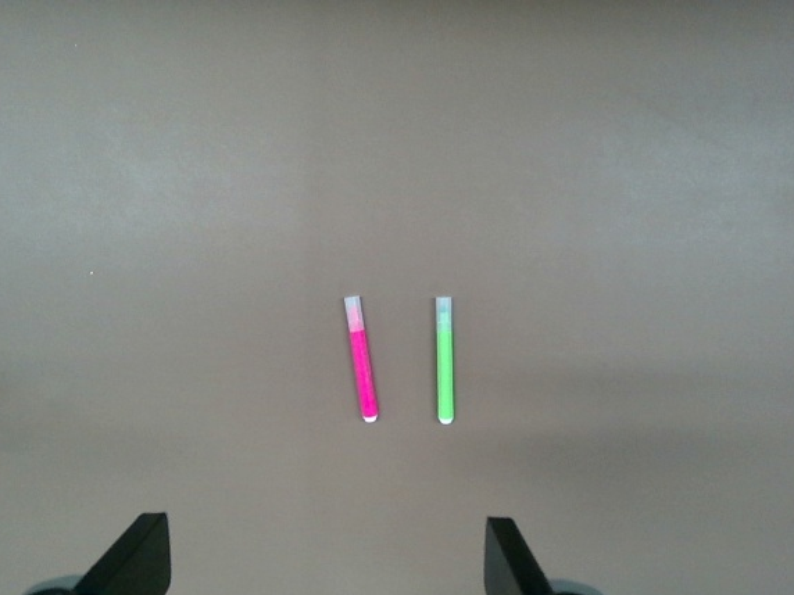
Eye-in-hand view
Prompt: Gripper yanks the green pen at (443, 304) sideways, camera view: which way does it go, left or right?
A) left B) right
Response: A

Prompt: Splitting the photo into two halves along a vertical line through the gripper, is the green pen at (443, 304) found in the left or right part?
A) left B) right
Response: B

